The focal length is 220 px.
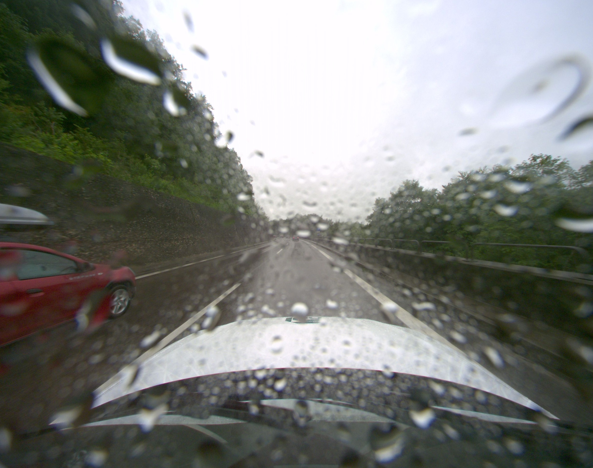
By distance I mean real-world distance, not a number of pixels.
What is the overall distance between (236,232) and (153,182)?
41.6 ft

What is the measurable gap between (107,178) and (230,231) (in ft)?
52.6

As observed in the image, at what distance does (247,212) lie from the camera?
40749mm

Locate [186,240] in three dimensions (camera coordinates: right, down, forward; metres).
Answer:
(-7.74, 0.51, 15.03)

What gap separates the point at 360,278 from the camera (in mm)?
7445

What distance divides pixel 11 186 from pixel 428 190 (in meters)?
36.7

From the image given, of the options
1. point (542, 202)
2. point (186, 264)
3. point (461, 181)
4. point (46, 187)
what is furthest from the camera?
point (461, 181)

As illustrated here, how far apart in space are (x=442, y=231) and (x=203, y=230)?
31.9 meters

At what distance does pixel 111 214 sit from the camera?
944cm

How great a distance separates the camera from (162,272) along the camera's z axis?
9487mm

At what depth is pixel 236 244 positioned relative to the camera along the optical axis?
87.1ft

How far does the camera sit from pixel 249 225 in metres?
37.2

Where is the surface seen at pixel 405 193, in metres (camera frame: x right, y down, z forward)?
(15.23, -5.59, 32.21)

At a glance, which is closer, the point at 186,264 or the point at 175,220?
the point at 186,264

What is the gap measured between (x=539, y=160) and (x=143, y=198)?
930 inches

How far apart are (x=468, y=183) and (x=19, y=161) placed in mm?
41090

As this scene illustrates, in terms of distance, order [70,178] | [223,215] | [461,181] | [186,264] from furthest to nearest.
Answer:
[461,181] > [223,215] > [186,264] > [70,178]

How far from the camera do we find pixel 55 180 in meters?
7.57

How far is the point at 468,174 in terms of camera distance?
31.7 metres

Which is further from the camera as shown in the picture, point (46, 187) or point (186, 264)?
point (186, 264)

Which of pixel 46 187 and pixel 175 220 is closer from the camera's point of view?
pixel 46 187

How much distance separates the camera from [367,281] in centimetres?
702

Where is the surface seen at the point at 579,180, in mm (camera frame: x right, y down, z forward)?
(16317, -3003, 12997)
